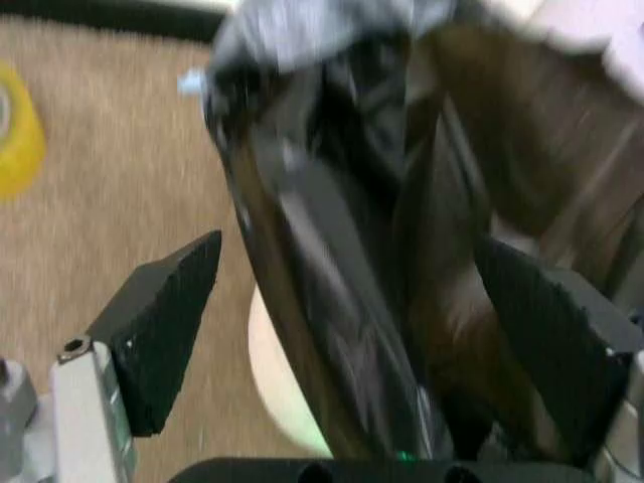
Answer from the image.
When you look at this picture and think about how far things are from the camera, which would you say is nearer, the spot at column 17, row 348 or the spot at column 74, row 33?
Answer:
the spot at column 17, row 348
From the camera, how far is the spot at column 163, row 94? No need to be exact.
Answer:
~46cm
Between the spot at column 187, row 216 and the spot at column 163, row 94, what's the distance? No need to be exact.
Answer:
~15cm
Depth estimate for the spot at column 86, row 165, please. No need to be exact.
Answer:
~39cm
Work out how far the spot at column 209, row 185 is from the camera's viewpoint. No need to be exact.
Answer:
~45cm
